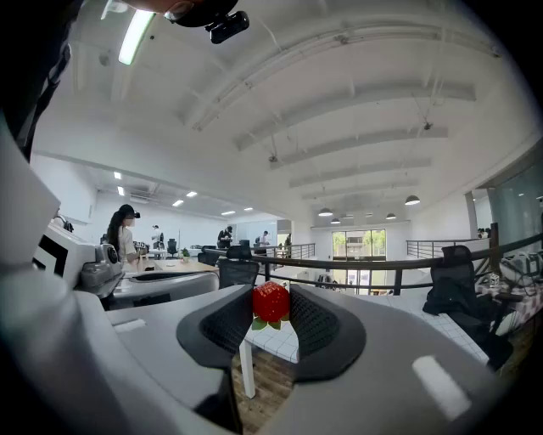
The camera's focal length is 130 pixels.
Query: Kindly provide the distance between the surface at x=194, y=205 and the surface at x=344, y=114. Answer in a sentence.
Result: It comes to 7.07 m.
Query: Can you measure the surface at x=165, y=143 to the surface at x=248, y=204? Tell me briefly.
Result: Just about 2.40 m.
Query: Tell me how far into the scene the surface at x=283, y=124 sits, measured from the camera. Tell me briefly.
Result: 2.31 m.
Query: If I'm looking through this camera, how far away is the surface at x=344, y=114? Tell me briefly.
Result: 2.01 m from the camera.
